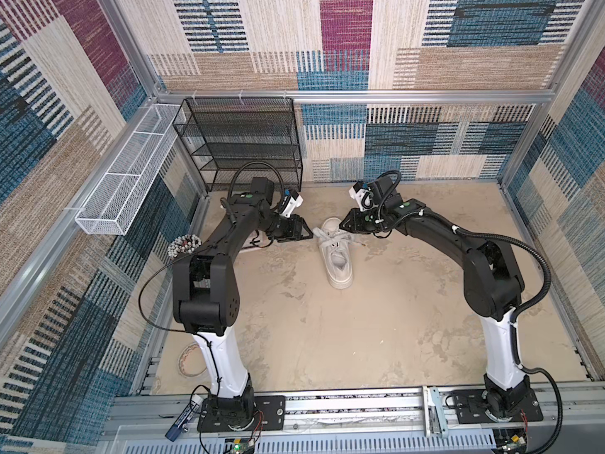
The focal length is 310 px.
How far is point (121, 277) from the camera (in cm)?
80.4
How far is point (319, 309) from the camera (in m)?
0.916
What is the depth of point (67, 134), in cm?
65.4
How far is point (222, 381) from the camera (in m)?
0.609
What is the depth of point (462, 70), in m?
0.925
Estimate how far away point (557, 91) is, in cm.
93.8
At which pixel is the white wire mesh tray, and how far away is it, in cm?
(110, 208), 71.2 cm
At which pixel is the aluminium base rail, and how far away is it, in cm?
(569, 408), 75.2 cm
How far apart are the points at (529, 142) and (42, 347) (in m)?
1.411
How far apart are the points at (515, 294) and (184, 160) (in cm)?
108.7
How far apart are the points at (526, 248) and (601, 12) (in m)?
0.716
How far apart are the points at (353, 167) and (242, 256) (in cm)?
52.4
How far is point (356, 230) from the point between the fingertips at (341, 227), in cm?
11.3
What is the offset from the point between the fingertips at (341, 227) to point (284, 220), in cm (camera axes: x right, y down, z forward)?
-15.1, -2.2, -11.3
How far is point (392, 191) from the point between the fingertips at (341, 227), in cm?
22.9
